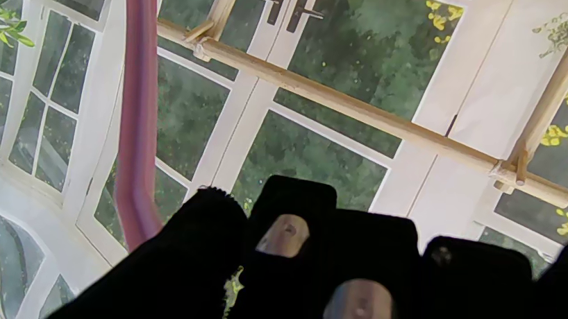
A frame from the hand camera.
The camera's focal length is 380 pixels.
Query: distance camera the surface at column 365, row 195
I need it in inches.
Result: 19.8 inches
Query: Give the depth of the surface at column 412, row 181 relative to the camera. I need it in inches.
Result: 18.7 inches
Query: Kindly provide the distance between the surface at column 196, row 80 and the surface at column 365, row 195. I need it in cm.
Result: 38.1 centimetres
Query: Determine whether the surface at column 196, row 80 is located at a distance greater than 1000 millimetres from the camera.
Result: No
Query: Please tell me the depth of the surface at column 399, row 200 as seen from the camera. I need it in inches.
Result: 18.9 inches
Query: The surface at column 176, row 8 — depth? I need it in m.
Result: 0.731 metres
